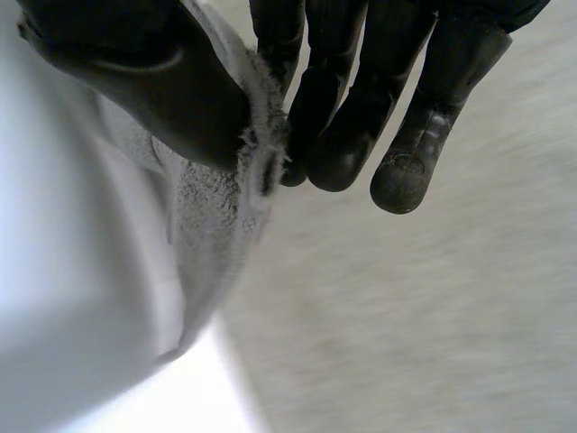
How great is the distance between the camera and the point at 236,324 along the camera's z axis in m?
0.578

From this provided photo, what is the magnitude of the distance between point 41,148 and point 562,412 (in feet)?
2.362

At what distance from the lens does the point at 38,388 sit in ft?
1.090

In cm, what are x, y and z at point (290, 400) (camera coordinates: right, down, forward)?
(0.8, 28.8, 54.6)

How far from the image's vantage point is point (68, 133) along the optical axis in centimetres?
46.1

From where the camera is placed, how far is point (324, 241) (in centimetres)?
54.9

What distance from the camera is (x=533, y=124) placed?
481 mm

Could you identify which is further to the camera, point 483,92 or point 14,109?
point 483,92

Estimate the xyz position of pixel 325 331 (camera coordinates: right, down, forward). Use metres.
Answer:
(0.062, 0.179, 0.538)

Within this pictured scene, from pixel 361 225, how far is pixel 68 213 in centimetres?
38.9

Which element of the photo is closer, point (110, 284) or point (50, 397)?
point (50, 397)

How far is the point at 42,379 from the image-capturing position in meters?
0.337

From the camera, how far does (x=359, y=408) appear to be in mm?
517

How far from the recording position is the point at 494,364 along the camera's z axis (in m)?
0.473

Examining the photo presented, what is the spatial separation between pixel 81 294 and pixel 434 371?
0.465m

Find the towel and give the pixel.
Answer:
(209,216)

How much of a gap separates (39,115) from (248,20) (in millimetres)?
366

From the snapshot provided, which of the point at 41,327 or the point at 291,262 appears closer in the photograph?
the point at 41,327
